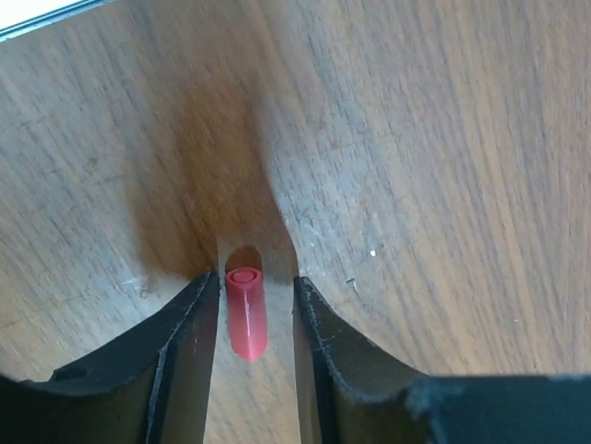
Is the red pen cap at (247, 317) further away from the camera than the spot at pixel (413, 301)? (yes/no)
Answer:
No.
Okay, the spot at pixel (364, 16) versus the spot at pixel (435, 222): which one's closer to the camera?
Answer:
spot at pixel (364, 16)
If I drew a straight line from the red pen cap at (247, 317) to the spot at pixel (413, 301), how long would it be? Measure in centimeters. Leave out the unit.
Answer:
6.5
